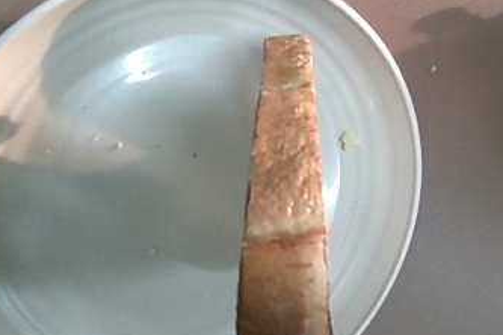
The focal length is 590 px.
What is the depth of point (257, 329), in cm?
12.4
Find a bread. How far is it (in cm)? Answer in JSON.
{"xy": [283, 288], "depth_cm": 12.9}
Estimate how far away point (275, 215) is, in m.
0.141
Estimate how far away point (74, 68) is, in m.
0.212
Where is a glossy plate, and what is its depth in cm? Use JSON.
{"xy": [82, 183], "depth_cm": 22.5}
